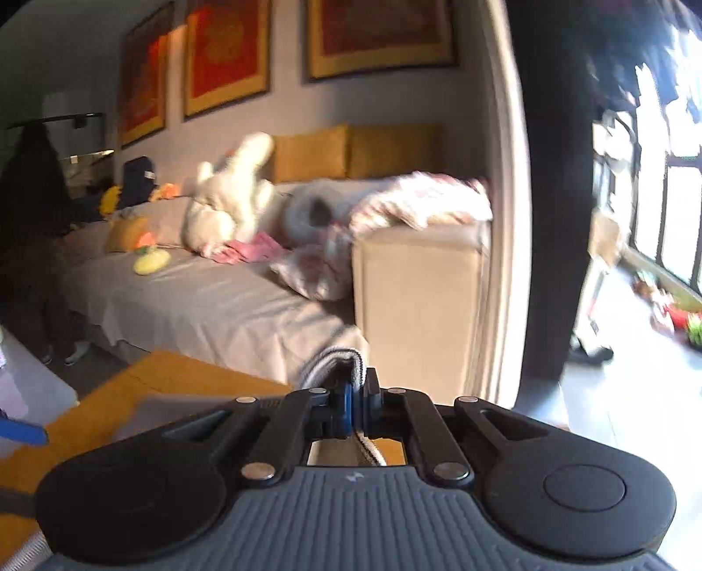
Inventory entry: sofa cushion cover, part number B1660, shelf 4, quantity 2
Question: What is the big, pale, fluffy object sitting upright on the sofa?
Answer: It is a large stuffed toy.

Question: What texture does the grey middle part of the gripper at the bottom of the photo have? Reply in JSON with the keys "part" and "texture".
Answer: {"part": "grey middle of the gripper", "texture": "ribbed"}

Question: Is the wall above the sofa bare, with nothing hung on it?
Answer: No, framed pictures hang there.

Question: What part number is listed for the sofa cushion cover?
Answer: The part number listed is B1660.

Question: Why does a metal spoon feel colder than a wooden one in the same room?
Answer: Metal conducts heat away from your hand faster than wood does.

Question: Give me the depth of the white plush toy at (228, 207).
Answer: The camera sees the white plush toy at (228, 207) at a depth of 126.8 cm.

